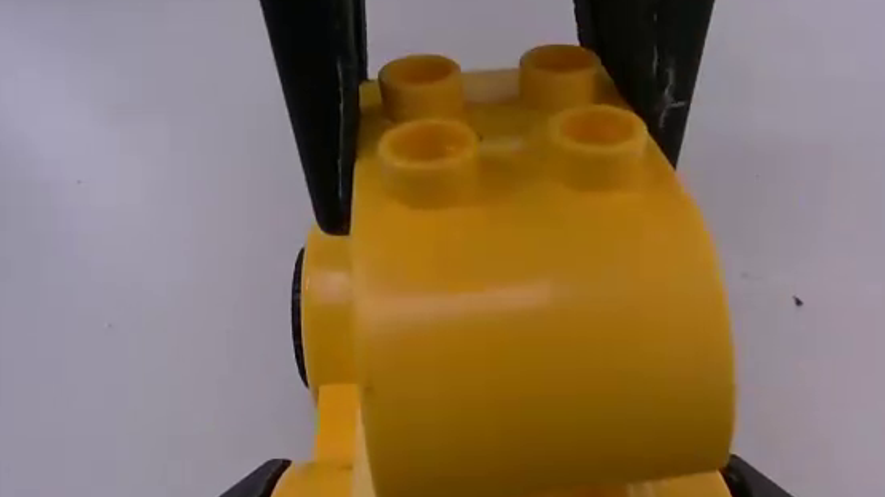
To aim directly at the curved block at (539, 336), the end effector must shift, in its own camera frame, up.
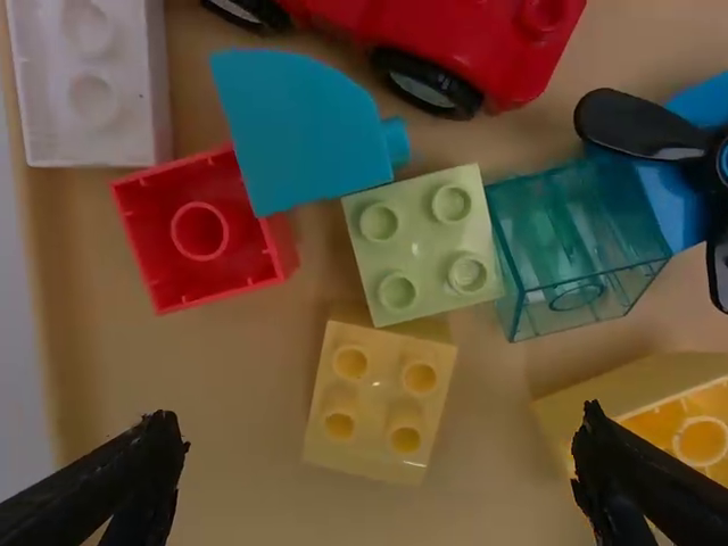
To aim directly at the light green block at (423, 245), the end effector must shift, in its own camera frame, up.
